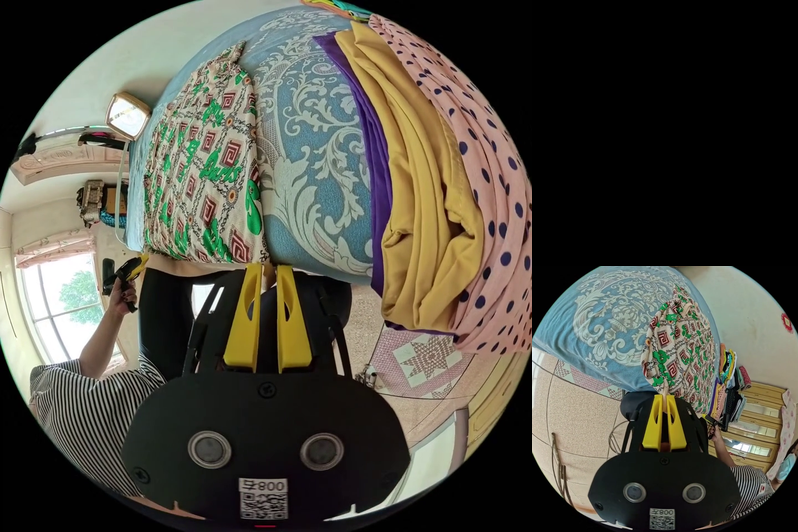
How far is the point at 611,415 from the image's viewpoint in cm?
64.2

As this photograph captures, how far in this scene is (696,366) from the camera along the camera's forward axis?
33.8 centimetres

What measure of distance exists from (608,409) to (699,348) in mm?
788

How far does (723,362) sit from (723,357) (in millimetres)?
59

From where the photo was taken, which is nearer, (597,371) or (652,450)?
(652,450)

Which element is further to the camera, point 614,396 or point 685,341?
point 614,396

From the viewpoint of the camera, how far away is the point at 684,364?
0.854ft

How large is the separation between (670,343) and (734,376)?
137.4 cm

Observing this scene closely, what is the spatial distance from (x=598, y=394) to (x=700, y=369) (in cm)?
73.5

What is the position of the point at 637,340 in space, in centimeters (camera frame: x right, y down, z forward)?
(-5.8, -12.1, 14.0)

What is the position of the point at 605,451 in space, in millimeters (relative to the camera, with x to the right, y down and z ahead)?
(-611, 542, 606)

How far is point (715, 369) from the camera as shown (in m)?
0.648

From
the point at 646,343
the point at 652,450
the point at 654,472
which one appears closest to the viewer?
the point at 654,472

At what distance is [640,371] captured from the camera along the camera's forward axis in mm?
173

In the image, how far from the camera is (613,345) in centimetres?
11.3

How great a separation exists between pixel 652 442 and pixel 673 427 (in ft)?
0.077

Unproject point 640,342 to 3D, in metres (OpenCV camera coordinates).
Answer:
(-0.052, -0.120, 0.147)

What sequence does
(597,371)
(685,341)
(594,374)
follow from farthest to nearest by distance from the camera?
1. (685,341)
2. (594,374)
3. (597,371)

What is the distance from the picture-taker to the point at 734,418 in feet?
2.742

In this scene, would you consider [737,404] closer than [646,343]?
No

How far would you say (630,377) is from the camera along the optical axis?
18.3 centimetres

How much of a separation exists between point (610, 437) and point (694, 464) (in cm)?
87.0

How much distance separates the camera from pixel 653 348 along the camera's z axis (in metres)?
0.162
